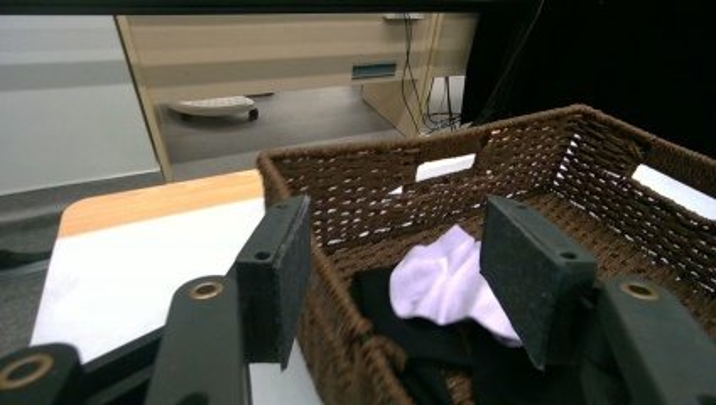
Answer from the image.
Question: the lilac cloth at column 439, row 282 further than 13 cm from cam
Answer: yes

Question: need distance the lilac cloth at column 439, row 282 to the surface at column 618, row 243
Roughly is fine.
Answer: about 24 cm

Question: What's the range from the camera to the surface at column 358, row 302? Roughly is fine.
Answer: about 31 cm

Question: Between the surface at column 683, row 280 and the surface at column 147, row 70, what's the distance? Roughly is fine.
Answer: about 148 cm

Question: How far into the scene is the surface at column 683, row 280, counting from the camera? Roughly is fine.
Answer: about 37 cm

Question: What is the depth value of the surface at column 110, row 100? Roughly is fine.
Answer: about 122 cm

Question: Range to the surface at column 515, row 58? Roughly is fine.
Answer: about 145 cm

Question: Is it the surface at column 618, row 243 or the surface at column 325, row 76 that's closer to the camera?
Answer: the surface at column 618, row 243

